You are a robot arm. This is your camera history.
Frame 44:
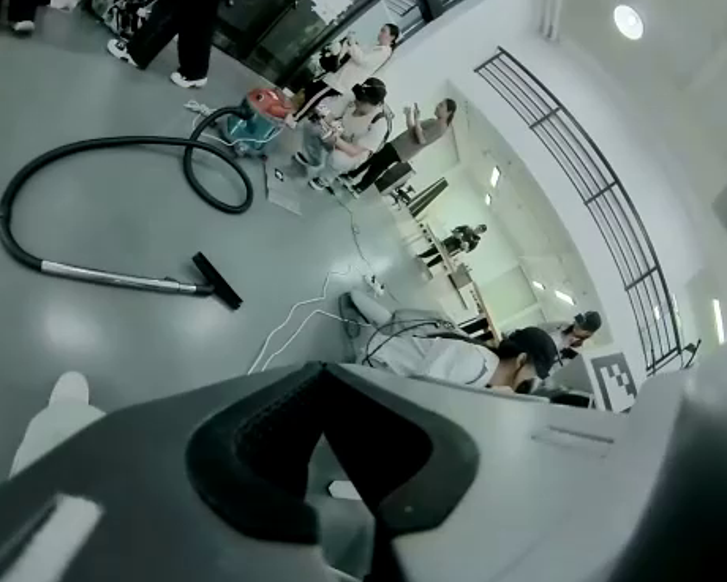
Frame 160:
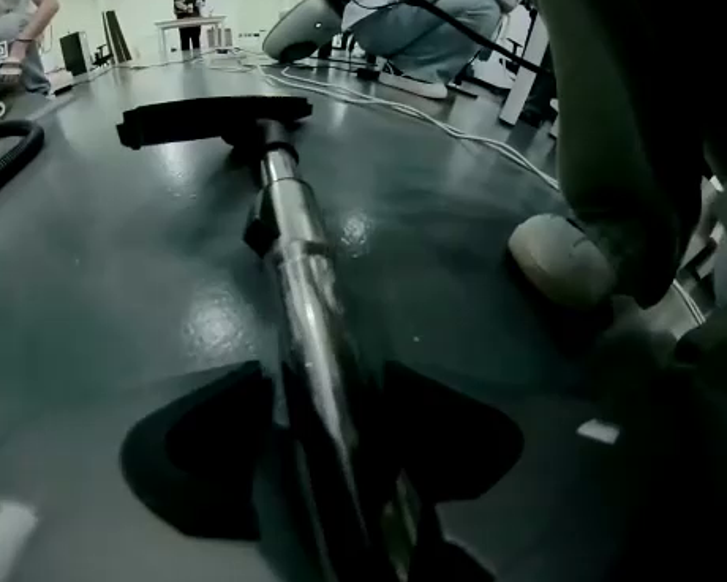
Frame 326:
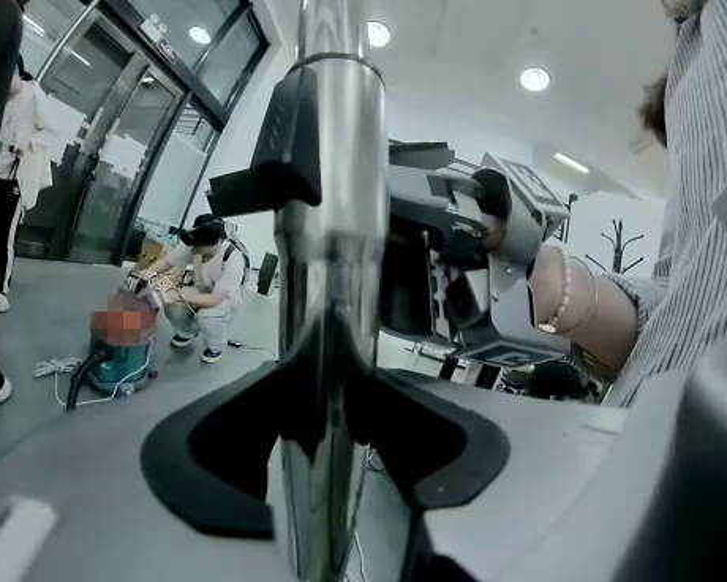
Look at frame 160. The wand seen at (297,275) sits 0.1 metres from the camera.
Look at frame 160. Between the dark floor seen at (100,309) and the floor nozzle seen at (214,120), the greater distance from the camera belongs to the floor nozzle.
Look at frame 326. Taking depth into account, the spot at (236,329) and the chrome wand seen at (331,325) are 2.5 metres apart.
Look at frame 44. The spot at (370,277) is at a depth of 2.0 metres.
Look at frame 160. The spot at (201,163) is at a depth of 0.2 metres.
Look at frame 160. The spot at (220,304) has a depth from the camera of 0.1 metres.
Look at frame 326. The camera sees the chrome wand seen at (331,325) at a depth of 0.1 metres.
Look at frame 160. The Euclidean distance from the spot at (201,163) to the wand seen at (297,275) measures 0.2 metres.
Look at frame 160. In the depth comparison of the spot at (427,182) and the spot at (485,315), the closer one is the spot at (485,315).
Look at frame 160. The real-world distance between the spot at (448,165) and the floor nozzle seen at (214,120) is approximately 0.3 metres.
